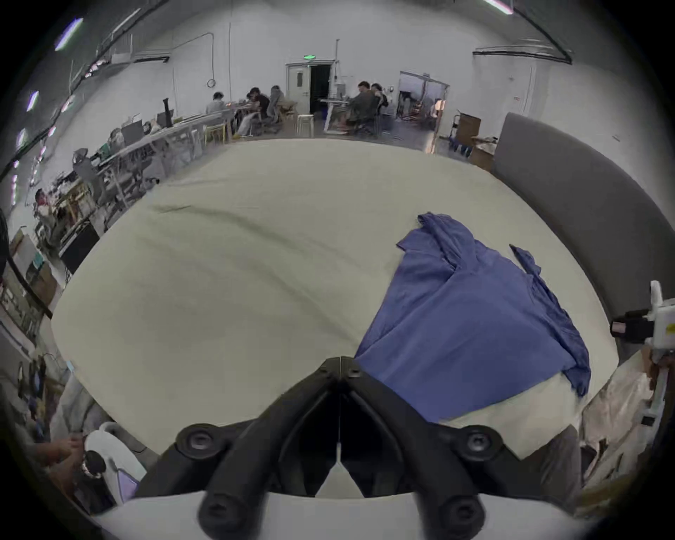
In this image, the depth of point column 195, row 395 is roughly 7 in.
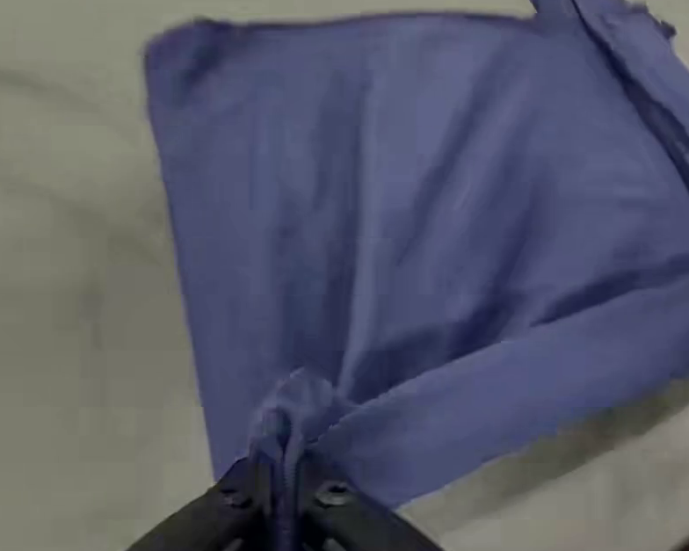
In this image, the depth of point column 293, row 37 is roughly 12 in.
